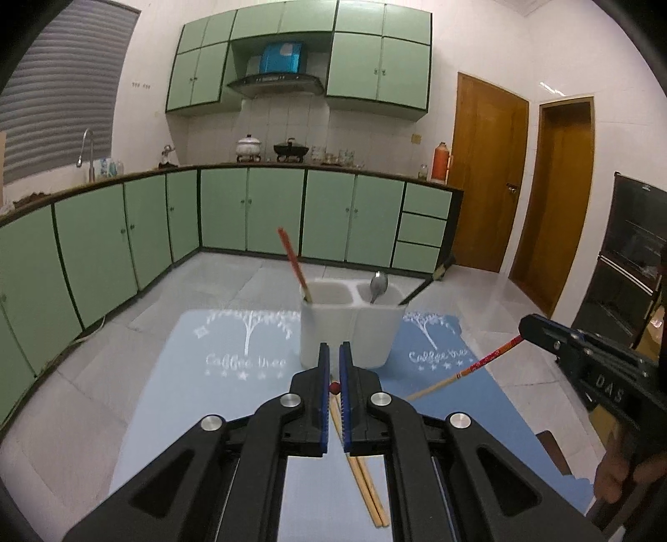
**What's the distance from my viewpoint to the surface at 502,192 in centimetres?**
210 cm

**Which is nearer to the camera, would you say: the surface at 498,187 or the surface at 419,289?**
the surface at 419,289

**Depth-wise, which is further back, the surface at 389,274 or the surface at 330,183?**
the surface at 389,274

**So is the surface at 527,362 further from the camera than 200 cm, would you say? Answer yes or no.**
no

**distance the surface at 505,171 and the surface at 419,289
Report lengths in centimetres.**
260 cm

